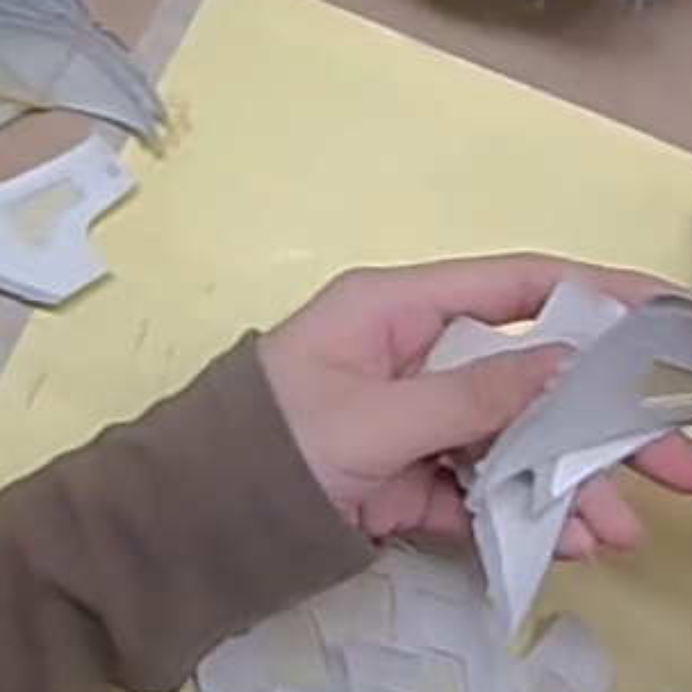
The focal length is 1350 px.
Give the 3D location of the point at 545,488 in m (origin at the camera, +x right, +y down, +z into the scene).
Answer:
(0.047, 0.034, 0.327)

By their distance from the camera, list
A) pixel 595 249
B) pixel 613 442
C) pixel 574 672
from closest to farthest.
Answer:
pixel 613 442 → pixel 574 672 → pixel 595 249

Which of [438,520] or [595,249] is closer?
[438,520]

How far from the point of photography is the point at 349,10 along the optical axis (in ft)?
1.45

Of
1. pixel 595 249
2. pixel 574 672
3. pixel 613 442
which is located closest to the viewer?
pixel 613 442

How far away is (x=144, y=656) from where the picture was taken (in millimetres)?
340

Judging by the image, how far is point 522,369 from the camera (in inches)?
12.47

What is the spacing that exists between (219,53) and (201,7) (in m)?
0.02

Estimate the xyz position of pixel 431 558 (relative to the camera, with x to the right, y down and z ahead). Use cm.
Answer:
(2.3, 5.8, 37.7)

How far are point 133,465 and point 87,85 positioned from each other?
149mm

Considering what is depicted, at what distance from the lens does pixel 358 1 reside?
445 mm

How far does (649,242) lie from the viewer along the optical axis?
0.42 metres

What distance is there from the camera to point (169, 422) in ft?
1.08

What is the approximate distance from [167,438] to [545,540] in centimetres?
9.3

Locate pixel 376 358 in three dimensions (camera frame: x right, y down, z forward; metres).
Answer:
(0.007, 0.003, 0.325)

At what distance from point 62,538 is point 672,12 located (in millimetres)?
259

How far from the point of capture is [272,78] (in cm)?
43.5

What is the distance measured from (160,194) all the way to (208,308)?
0.04m

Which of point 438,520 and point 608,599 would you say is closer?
point 438,520

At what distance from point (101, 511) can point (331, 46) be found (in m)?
0.19

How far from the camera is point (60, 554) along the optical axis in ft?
1.06

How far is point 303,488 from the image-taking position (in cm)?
31.3
